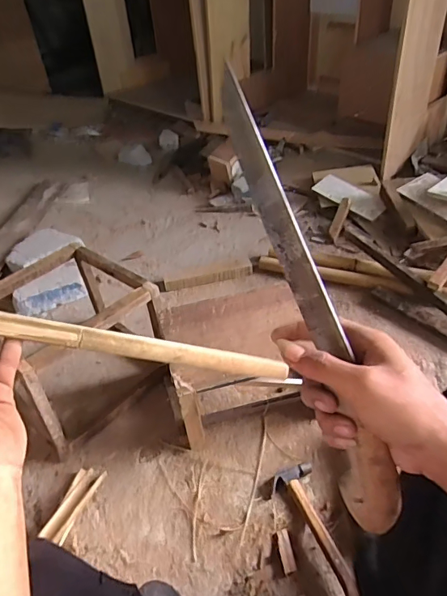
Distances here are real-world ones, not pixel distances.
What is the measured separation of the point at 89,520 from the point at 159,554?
155 mm

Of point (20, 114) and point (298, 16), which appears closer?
point (298, 16)

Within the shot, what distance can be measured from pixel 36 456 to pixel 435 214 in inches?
49.78

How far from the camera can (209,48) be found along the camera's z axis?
6.598ft

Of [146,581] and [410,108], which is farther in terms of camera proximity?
[410,108]

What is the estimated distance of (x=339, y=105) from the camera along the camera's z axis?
2.11 metres

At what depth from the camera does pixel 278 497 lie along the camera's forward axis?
2.838ft

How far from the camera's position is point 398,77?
1484mm

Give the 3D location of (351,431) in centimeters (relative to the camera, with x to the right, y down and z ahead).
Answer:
(9.1, 9.5, 32.4)

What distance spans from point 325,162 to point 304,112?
0.76m

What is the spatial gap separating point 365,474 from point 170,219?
1.44 metres

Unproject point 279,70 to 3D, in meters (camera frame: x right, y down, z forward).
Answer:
(0.286, -1.156, 2.313)

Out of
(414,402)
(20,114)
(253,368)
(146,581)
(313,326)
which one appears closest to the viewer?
(414,402)

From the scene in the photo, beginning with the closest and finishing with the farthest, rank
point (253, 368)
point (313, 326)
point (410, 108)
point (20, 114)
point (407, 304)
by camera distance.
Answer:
point (313, 326)
point (253, 368)
point (407, 304)
point (410, 108)
point (20, 114)

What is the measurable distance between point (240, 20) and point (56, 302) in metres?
1.51

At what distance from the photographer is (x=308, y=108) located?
2.34 m

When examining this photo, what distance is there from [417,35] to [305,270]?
148.9 centimetres

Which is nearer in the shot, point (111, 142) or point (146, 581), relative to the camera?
point (146, 581)

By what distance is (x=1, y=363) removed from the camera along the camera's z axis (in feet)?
1.18

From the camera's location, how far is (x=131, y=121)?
244.6 cm

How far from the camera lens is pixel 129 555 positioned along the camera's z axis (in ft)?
2.65

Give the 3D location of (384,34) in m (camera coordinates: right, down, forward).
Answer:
(0.673, -1.103, 1.908)

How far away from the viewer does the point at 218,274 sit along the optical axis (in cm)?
137.1
